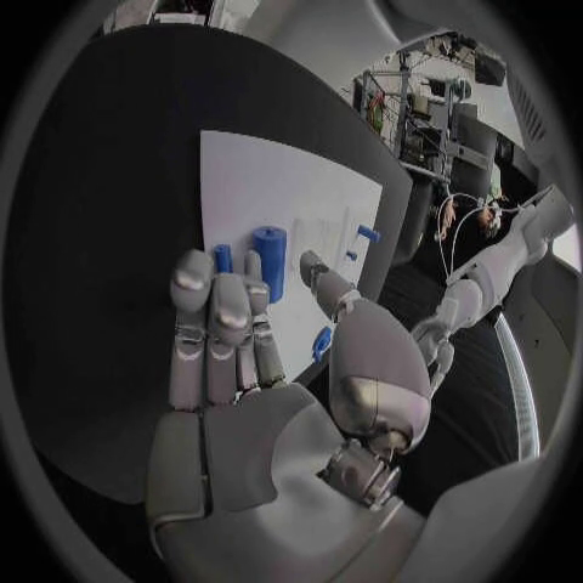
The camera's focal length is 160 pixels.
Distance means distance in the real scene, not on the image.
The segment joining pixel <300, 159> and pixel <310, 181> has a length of 2.5 cm.
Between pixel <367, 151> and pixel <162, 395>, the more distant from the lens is pixel <367, 151>.
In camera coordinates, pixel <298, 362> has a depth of 34.4 cm.
